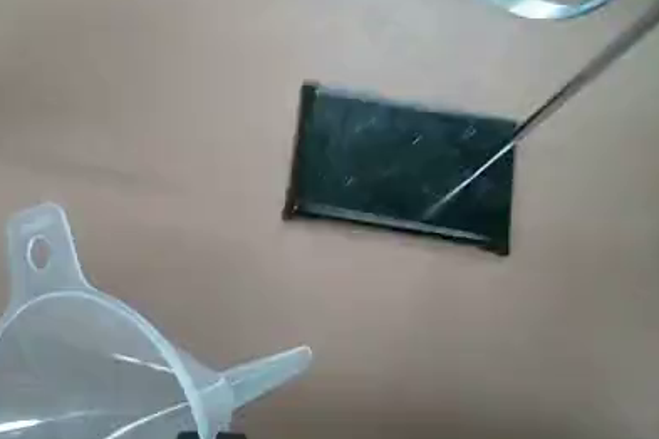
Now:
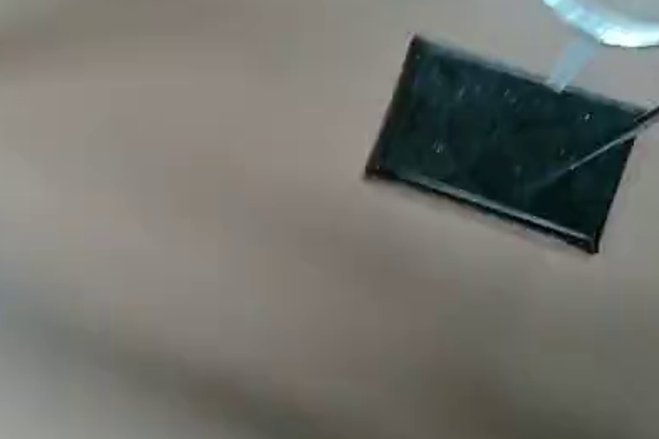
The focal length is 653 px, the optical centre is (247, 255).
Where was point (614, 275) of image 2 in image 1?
[529, 272]
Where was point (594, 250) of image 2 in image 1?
[505, 252]
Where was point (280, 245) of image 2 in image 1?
[213, 303]
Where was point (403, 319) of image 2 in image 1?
[349, 353]
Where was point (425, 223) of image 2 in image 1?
[349, 255]
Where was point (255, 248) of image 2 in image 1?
[188, 311]
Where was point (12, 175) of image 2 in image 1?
out of view
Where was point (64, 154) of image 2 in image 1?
out of view
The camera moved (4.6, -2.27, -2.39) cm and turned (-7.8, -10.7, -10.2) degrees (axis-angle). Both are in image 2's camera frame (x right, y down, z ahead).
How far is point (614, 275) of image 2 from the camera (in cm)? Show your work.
Match in image 1: (529, 272)
Lens distortion: small
Without the rotation = (529, 272) rotated by (7.8, 10.7, 10.2) degrees = (688, 247)
Parallax in x = 688 - 614 = 74 px
Pixels from centre = 688 - 247 = 441 px
Depth = (focal length · move right - pixels from centre · move ahead) / parallax = (653 · 4.6 - 441 · (-2.39)) / 74 = (3003.8 - (-1053.99)) / 74 = 4057.79 / 74 = 54.8 cm
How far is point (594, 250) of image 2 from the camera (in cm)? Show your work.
Match in image 1: (505, 252)
Lens distortion: small
Without the rotation = (505, 252) rotated by (7.8, 10.7, 10.2) degrees = (665, 220)
Parallax in x = 665 - 594 = 71 px
Pixels from centre = 665 - 247 = 418 px
Depth = (focal length · move right - pixels from centre · move ahead) / parallax = (653 · 4.6 - 418 · (-2.39)) / 71 = (3003.8 - (-999.02)) / 71 = 4002.82 / 71 = 56.4 cm
